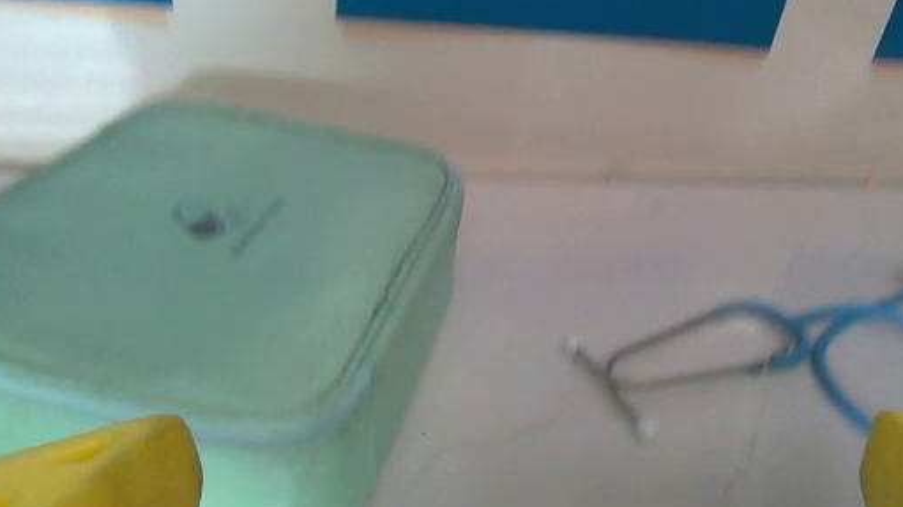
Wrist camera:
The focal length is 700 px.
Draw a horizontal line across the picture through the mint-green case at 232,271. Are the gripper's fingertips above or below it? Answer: Below.
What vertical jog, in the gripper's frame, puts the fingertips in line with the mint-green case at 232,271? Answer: Down by 10.8 cm.
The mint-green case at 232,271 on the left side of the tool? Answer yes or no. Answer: Yes.
